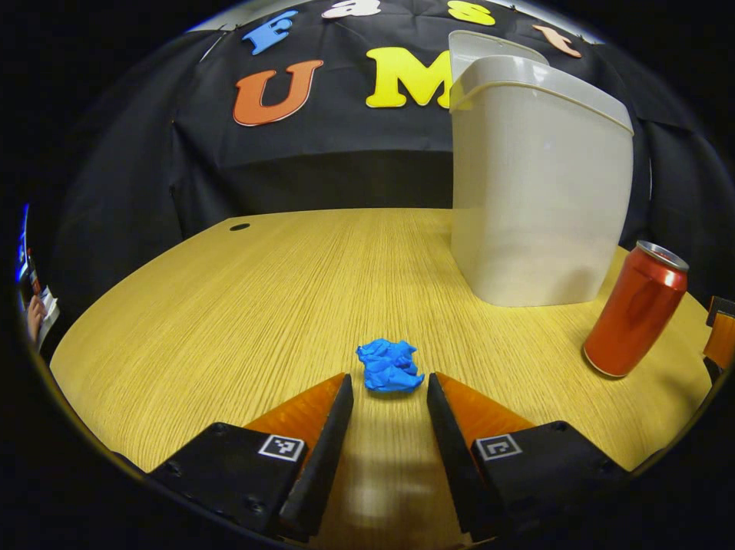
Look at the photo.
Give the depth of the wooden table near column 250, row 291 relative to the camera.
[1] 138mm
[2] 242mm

[2]

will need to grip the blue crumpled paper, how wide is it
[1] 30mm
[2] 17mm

[1]

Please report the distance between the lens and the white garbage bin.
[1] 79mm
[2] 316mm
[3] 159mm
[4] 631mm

[3]

